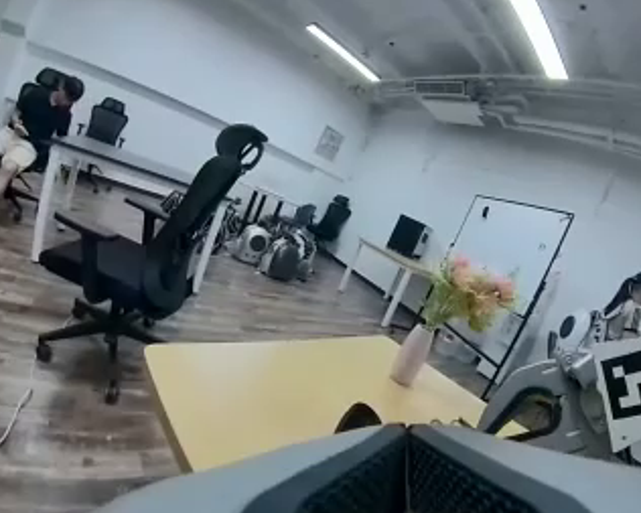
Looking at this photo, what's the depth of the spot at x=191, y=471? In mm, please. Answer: roughly 274 millimeters
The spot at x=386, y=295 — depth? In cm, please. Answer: roughly 453.8 centimeters
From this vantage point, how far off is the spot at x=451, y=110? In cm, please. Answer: roughly 385.1 centimeters
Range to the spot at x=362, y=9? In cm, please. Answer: roughly 355.1 centimeters
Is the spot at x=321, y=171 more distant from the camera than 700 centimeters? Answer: nope
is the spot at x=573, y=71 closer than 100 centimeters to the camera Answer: nope
